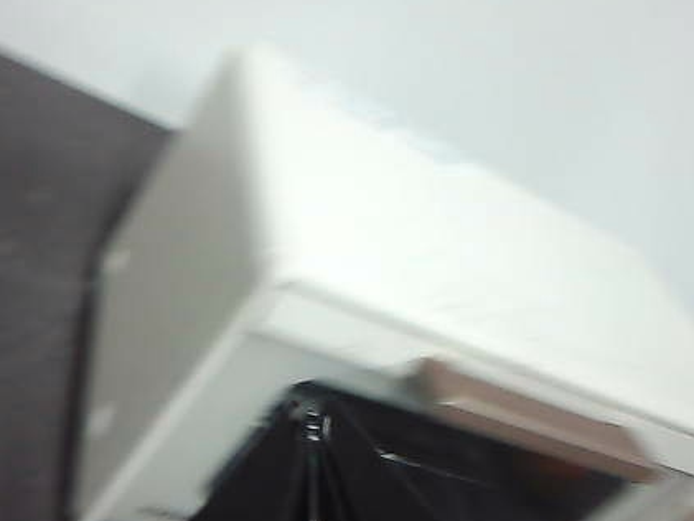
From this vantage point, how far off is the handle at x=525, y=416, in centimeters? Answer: Looks like 31.2 cm.
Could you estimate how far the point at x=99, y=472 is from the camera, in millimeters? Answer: Roughly 340 mm.
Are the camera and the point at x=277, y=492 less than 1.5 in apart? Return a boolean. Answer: False
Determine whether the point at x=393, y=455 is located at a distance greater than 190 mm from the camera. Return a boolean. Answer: True
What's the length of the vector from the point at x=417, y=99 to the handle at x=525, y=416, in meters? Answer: The distance is about 0.519 m.
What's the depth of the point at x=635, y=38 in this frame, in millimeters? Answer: It's roughly 771 mm from the lens.
